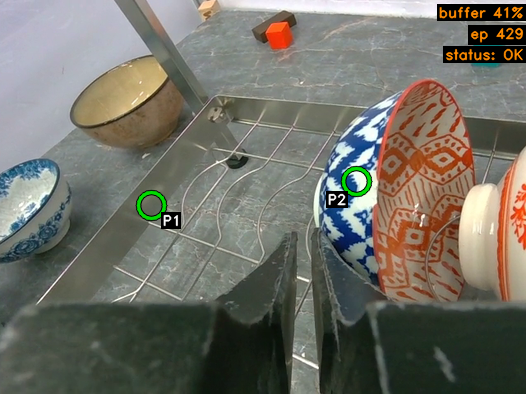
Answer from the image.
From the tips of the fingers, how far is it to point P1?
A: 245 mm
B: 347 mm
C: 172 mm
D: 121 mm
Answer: C: 172 mm
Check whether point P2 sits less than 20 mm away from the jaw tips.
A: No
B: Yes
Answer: A: No
